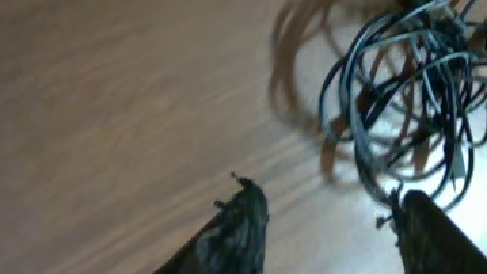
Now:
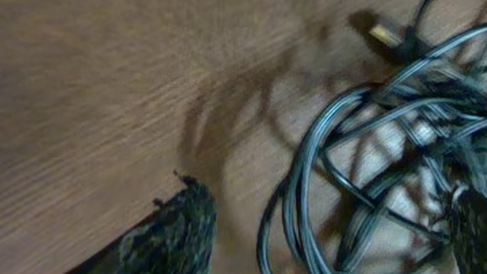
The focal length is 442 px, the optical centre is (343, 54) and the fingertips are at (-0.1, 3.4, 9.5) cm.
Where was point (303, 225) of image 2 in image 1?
[350, 93]
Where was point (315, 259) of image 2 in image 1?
[355, 117]
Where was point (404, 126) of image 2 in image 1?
[409, 48]
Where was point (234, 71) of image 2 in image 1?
out of view
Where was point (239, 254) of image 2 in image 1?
[299, 112]
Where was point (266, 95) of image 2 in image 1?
[326, 13]
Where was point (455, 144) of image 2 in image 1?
[440, 63]
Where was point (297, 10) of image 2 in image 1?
out of view
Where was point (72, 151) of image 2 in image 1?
[209, 24]
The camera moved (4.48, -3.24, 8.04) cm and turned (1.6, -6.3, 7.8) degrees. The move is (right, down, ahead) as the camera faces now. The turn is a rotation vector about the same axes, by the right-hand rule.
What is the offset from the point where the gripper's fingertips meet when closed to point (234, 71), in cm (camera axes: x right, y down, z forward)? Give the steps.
In image 1: out of view, so can't triangulate
Estimated depth ≈ 16.4 cm
Right of the camera = (x - centre x) × depth / focal length = (234 - 343) × 16.4 / 442 = -4.0 cm
Down from the camera = (y - centre y) × depth / focal length = (71 - 54) × 16.4 / 442 = 0.6 cm
From the fingertips = (right, down, depth) - fingertips = (-4.0, 0.6, 16.4) - (-0.1, 3.4, 9.5) = (-3.9, -2.8, 6.9) cm
If I closed now, would that point be between the fingertips? no
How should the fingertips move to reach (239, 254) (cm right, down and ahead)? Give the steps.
In image 1: (299, 112)
Lens distortion: small
Without the rotation = (299, 112) rotated by (-1.6, 6.3, -7.8) degrees = (357, 126)
Parallax in y = 126 - 254 = -128 px
Pixels from centre = 126 - 54 = 72 px
Depth = (focal length × move down - pixels from centre × move ahead) / parallax = (442 × (-3.24) - 72 × 8.04) / (-128) = (-1432.08 - 578.88) / (-128) = -2010.96 / (-128) = 15.7 cm
Right of the camera = (x - centre x) × depth / focal length = (239 - 343) × 15.7 / 442 = -3.7 cm
Down from the camera = (y - centre y) × depth / focal length = (254 - 54) × 15.7 / 442 = 7.1 cm
From the fingertips = (right, down, depth) - fingertips = (-3.7, 7.1, 15.7) - (-0.1, 3.4, 9.5) = (-3.6, 3.7, 6.2) cm
If I closed now, would that point be between the fingertips? no
